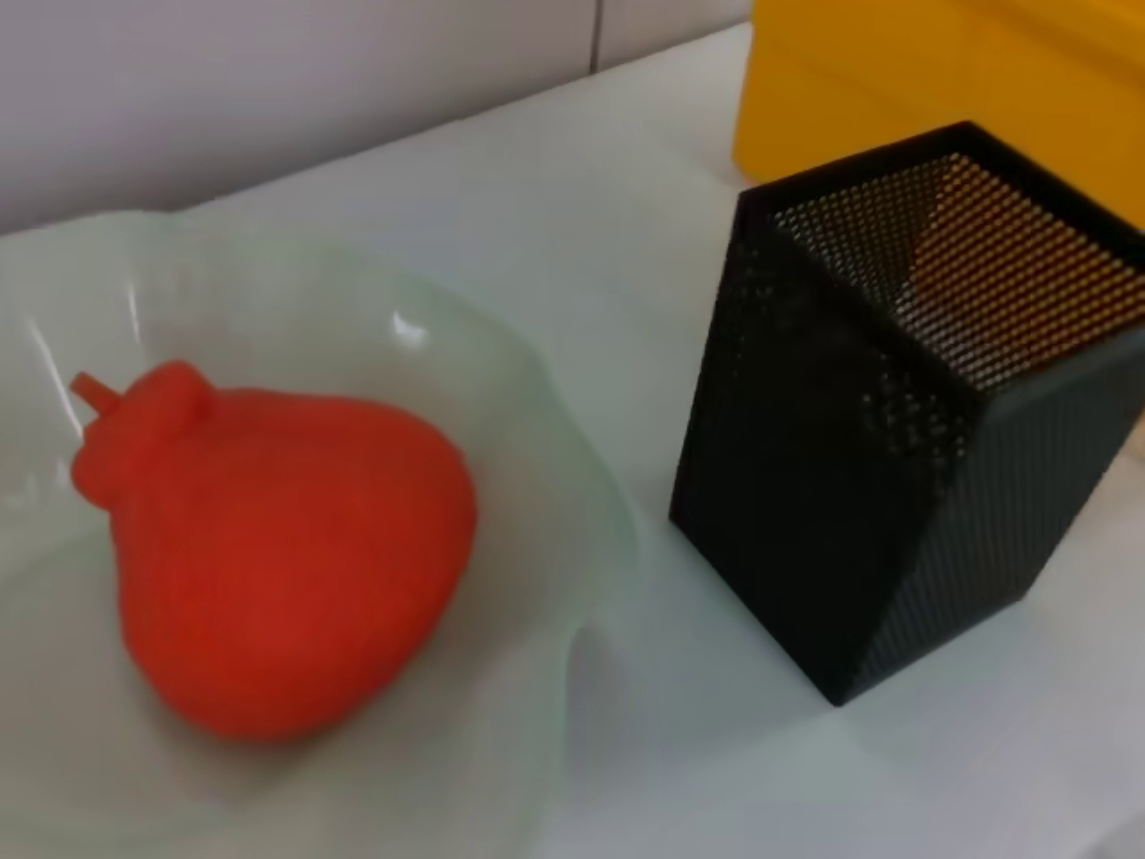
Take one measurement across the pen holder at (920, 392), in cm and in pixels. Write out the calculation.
Actual size ≈ 13.0 cm
Edge pixels: (746, 606), (1033, 164)
Size in pixels = √((1033 - 746)² + (606 - 164)²) = 527 px
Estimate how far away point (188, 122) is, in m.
0.390
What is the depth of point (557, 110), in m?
0.470
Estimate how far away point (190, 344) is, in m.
0.309
